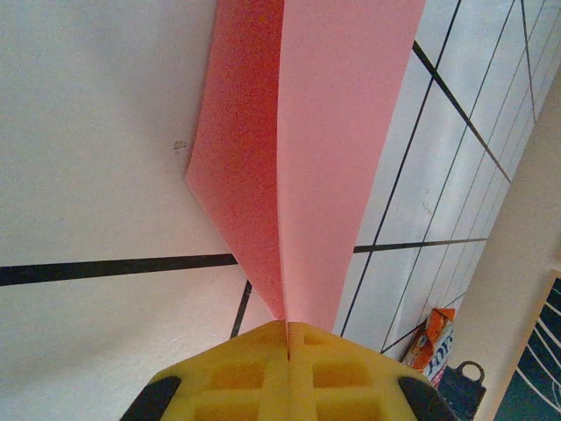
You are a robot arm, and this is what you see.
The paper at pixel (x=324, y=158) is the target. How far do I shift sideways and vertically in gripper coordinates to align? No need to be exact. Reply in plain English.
In the gripper frame, pointing the fingers straight at the paper at pixel (x=324, y=158) calls for a shift of 15 millimetres to the right and 35 millimetres up.
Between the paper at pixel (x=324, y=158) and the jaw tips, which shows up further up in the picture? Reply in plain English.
The paper at pixel (x=324, y=158) is further up in the picture.
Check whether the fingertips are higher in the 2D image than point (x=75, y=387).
Yes.
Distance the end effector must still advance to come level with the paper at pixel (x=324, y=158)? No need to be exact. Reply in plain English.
Along the gripper's pointing direction, the paper at pixel (x=324, y=158) lies ahead of the fingertips by 50 millimetres.
